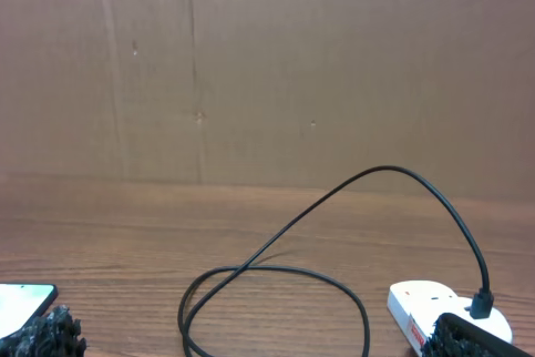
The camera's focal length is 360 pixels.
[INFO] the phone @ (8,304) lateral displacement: left 25 cm
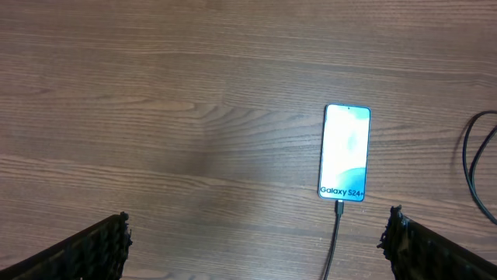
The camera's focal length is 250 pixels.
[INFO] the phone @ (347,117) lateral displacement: right 16 cm
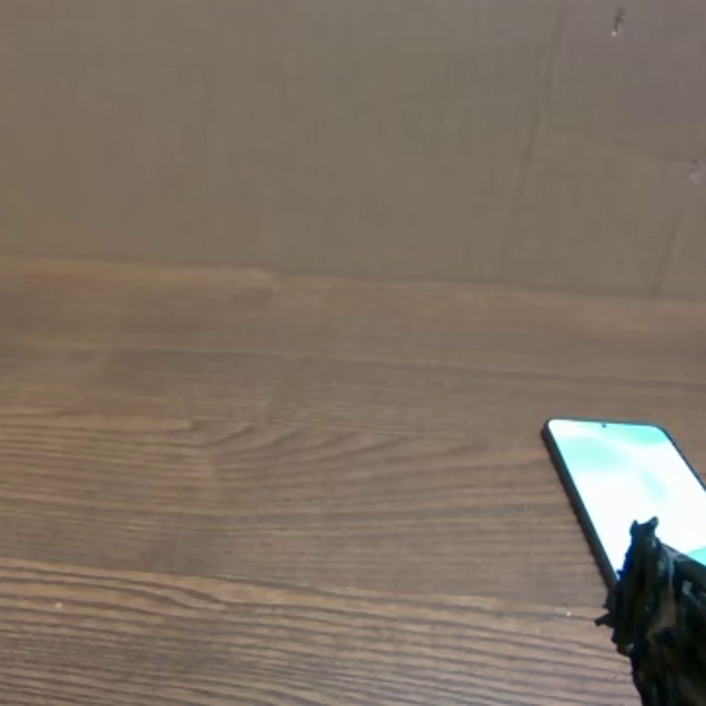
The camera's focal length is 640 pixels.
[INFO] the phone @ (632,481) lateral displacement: right 20 cm
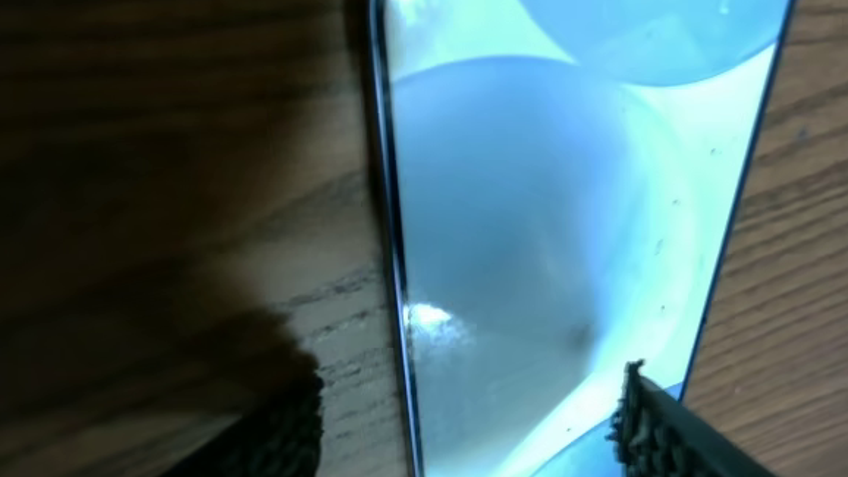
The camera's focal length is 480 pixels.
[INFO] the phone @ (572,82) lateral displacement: right 2 cm
